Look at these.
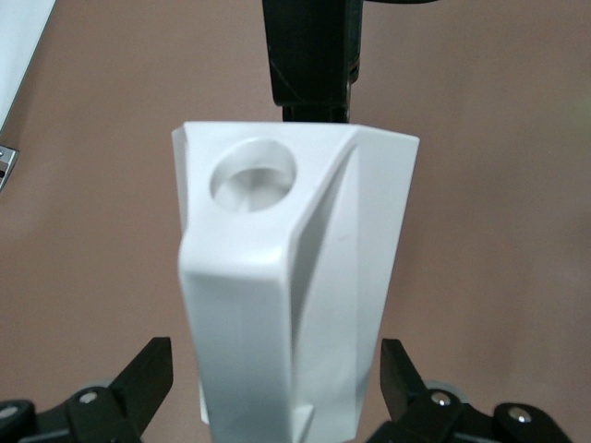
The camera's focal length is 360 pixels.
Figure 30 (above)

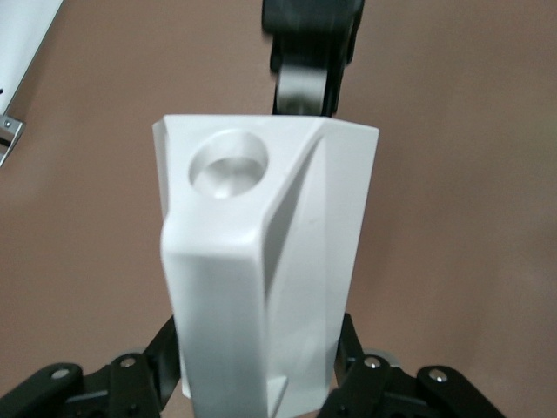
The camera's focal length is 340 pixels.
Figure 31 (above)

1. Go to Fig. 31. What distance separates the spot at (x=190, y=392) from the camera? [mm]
127
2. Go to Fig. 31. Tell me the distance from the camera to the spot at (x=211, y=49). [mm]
565
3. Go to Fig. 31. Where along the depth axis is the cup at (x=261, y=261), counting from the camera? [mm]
101
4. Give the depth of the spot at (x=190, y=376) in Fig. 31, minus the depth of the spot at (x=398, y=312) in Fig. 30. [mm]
-410
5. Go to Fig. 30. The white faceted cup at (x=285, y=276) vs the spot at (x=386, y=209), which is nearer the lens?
white faceted cup at (x=285, y=276)
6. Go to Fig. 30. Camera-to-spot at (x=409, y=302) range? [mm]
534
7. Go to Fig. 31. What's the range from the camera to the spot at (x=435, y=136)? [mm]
564
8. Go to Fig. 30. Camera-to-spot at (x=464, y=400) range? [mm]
522
